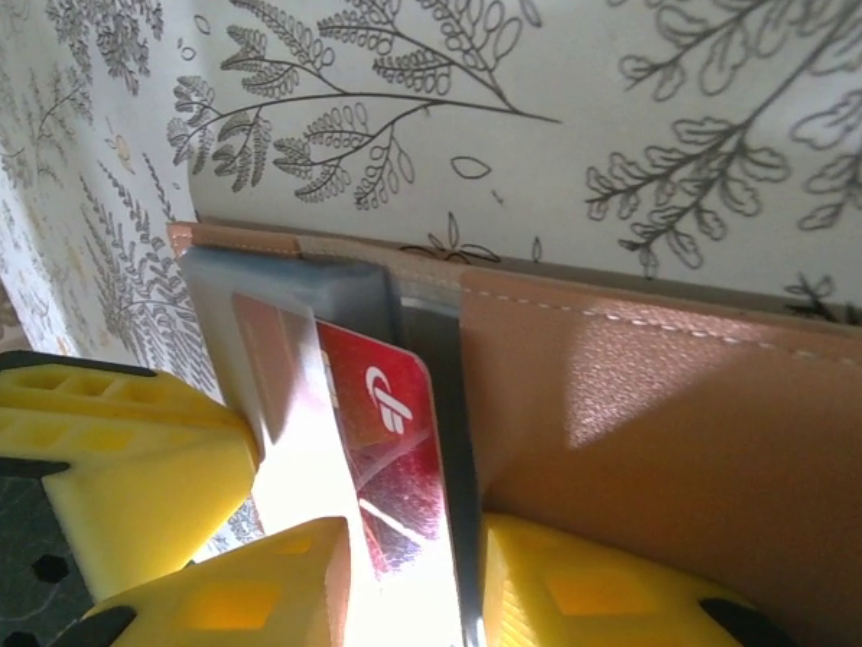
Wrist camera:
in gripper frame, up/down to the tan cover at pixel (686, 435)? No need to be exact.
Answer:
up: 0.03 meters
Relative to the gripper, how far over to the left or right is the tan cover? No need to be exact.
Answer:
right: 0.03 meters
lateral/vertical alignment correction for the red credit card
No need to be exact.
Answer:
left: 0.00 meters, up: 0.03 meters
